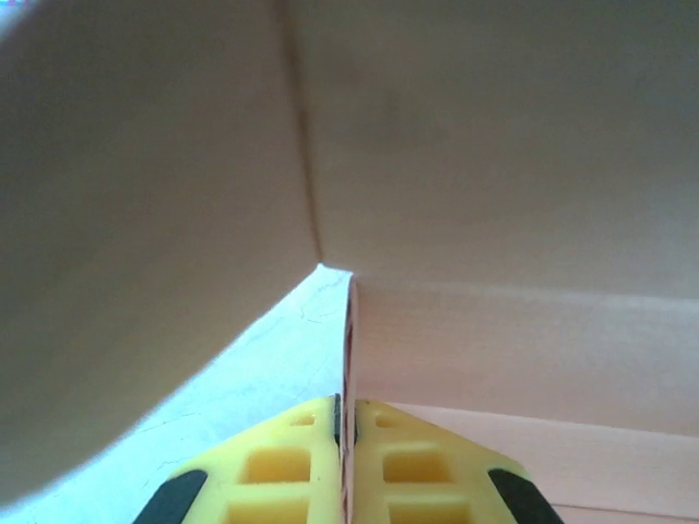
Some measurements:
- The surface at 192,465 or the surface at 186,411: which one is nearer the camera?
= surface at 192,465
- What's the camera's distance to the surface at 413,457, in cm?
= 6.9
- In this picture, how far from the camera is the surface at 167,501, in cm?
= 5.5
